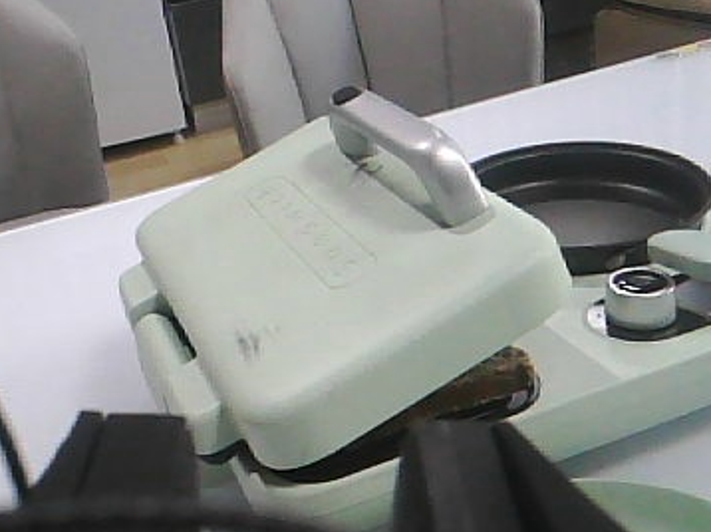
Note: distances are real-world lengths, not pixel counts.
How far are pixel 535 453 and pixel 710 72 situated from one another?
1.012 m

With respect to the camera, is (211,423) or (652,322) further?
(652,322)

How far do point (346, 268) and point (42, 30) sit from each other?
51.85 inches

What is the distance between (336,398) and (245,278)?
0.107 m

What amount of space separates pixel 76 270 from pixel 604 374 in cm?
46.7

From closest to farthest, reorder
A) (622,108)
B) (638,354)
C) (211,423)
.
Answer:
(211,423)
(638,354)
(622,108)

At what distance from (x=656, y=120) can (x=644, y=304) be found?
19.10 inches

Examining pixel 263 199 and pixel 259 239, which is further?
pixel 263 199

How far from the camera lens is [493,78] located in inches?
56.99

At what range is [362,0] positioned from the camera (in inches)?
57.26

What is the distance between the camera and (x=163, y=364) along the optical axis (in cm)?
48.3

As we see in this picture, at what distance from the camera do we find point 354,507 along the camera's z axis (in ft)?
1.395

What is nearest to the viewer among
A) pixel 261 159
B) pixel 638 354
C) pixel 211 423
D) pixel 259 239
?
pixel 211 423

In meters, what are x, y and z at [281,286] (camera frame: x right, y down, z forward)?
(-0.036, 0.010, 0.470)

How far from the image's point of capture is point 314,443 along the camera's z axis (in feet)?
1.331

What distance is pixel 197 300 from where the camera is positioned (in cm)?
49.1

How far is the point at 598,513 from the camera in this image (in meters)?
0.091

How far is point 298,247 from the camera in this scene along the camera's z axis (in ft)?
1.617

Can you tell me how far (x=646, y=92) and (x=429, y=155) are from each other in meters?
0.621

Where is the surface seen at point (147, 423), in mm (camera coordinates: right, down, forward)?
(-24, 18, 110)

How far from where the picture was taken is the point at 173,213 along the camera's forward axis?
1.896ft

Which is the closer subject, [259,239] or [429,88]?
[259,239]

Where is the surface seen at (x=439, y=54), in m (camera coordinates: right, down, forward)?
(0.126, -0.316, 1.464)
